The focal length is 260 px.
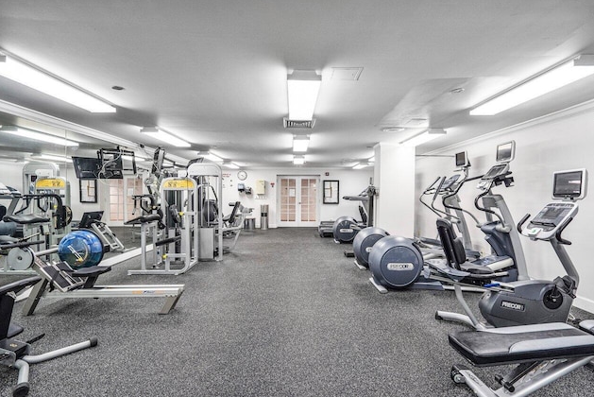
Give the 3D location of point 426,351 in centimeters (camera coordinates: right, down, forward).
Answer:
(114, 133, 231)

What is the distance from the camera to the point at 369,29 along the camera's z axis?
6.00 feet

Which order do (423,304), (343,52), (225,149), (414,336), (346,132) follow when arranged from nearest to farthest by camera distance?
(343,52) < (414,336) < (423,304) < (346,132) < (225,149)

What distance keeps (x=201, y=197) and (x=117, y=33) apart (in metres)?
4.04

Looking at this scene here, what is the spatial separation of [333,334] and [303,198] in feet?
28.4

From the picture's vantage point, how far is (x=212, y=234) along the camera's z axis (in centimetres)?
555

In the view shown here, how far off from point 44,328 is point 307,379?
275 centimetres

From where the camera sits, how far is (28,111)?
3593 millimetres

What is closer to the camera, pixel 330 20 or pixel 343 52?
pixel 330 20

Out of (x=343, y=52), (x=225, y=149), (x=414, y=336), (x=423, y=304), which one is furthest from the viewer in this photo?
(x=225, y=149)

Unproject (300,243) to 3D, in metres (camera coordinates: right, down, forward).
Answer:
(0.11, 1.27, 7.49)

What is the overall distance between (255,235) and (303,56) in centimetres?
724

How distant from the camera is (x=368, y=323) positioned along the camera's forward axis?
2.81 metres

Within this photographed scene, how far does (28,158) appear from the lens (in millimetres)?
4129

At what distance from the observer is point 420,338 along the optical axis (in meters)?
2.51

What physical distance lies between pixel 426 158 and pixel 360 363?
6689 mm

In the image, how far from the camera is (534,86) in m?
2.59

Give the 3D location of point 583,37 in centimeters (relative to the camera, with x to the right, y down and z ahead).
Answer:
(206, -116, 188)

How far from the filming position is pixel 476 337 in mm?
1649

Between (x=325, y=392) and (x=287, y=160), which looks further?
(x=287, y=160)

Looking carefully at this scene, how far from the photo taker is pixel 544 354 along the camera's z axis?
1.52 meters

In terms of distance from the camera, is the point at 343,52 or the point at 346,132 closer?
the point at 343,52

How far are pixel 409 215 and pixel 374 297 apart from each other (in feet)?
9.73
